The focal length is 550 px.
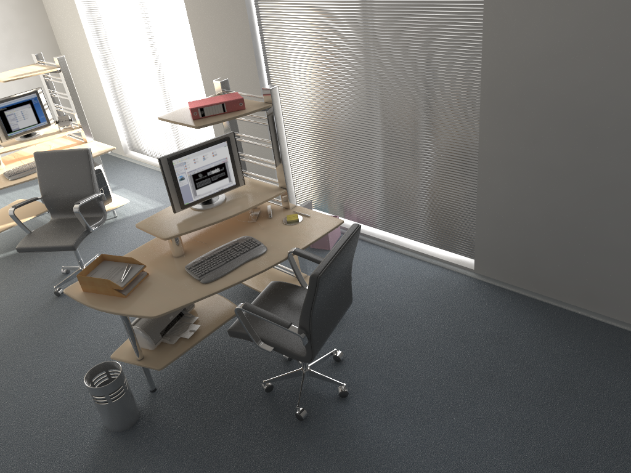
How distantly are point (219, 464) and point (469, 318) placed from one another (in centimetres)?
184

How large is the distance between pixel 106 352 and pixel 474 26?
3208 mm

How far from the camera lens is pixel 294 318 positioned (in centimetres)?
306

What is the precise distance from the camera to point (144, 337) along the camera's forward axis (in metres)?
3.29

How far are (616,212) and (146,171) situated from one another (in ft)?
16.7

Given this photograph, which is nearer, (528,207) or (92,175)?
(528,207)

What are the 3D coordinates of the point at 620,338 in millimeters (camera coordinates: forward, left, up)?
(3337, -1861, -623)

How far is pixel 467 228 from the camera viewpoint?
397cm

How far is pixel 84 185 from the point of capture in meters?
4.38

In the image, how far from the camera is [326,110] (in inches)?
171

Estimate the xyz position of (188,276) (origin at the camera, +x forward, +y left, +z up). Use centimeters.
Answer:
(317, 74, -23)

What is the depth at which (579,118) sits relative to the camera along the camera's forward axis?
3010mm

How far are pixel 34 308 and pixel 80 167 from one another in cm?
119

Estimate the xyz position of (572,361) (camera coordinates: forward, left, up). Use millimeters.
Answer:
(3231, -1517, -738)

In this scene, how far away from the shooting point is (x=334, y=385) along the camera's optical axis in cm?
329

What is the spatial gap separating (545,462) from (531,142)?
5.82ft

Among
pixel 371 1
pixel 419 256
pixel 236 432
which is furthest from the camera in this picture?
pixel 419 256

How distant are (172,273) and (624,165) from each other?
260 cm

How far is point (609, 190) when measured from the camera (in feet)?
10.1

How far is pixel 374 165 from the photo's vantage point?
4.28 meters

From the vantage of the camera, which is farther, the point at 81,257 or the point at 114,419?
the point at 81,257

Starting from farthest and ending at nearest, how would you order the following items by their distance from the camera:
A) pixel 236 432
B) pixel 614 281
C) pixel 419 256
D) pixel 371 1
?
pixel 419 256, pixel 371 1, pixel 614 281, pixel 236 432

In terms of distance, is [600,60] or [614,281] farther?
[614,281]
